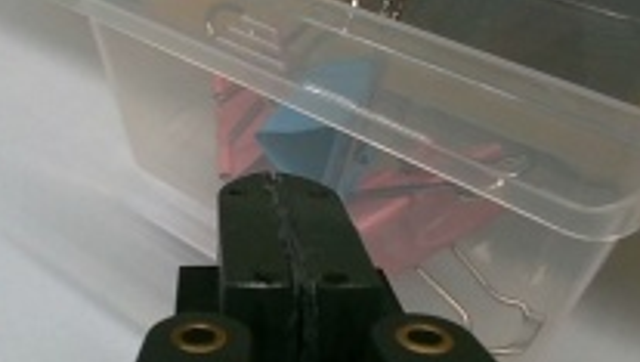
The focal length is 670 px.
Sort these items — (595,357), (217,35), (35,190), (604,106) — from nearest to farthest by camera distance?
(604,106) → (217,35) → (595,357) → (35,190)

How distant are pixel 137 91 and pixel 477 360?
0.116 metres

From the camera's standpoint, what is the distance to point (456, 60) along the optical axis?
0.306 ft

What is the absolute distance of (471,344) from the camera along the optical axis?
0.075m

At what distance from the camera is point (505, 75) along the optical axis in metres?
0.091

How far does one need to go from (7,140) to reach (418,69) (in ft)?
0.588

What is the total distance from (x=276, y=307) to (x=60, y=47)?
21.2 centimetres

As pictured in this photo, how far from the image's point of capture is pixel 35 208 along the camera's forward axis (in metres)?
0.205

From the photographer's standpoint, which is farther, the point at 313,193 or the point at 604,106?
the point at 313,193

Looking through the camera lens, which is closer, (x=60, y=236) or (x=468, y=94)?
(x=468, y=94)

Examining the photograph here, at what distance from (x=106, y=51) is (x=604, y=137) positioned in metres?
0.109

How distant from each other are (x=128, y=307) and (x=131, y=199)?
39mm

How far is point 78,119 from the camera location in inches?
9.12

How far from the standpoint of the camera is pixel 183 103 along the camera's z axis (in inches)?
6.13

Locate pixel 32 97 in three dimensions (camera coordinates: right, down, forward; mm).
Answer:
(-108, -31, 238)

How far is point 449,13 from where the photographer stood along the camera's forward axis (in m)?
0.211

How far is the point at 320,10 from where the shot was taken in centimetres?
9.9

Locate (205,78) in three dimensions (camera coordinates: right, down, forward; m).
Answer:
(-0.024, -0.021, 0.136)

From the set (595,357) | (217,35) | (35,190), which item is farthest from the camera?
(35,190)

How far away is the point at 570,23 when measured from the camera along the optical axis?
0.635ft

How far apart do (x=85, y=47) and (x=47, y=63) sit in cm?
1.6

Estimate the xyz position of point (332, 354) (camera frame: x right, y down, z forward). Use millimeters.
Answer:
(1, 21, 82)

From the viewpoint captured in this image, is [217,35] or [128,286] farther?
[128,286]
